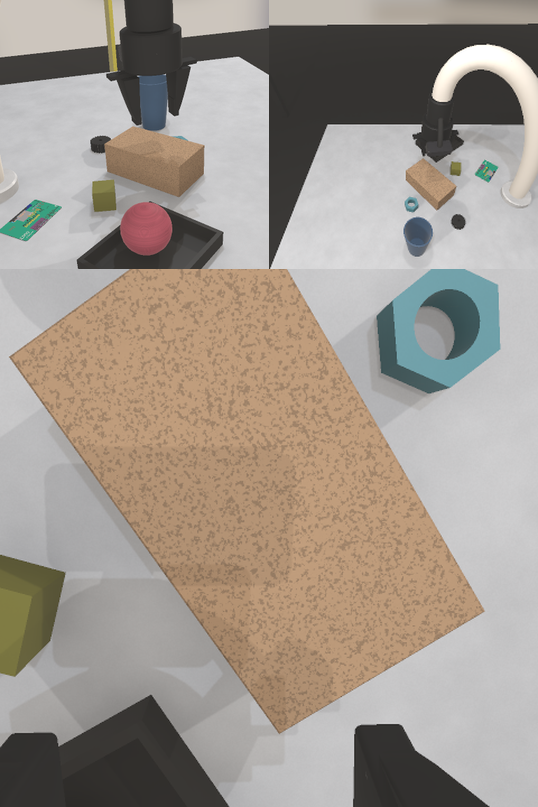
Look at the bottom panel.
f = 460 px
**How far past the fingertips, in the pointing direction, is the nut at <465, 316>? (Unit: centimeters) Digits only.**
11.7

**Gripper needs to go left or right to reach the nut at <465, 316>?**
right

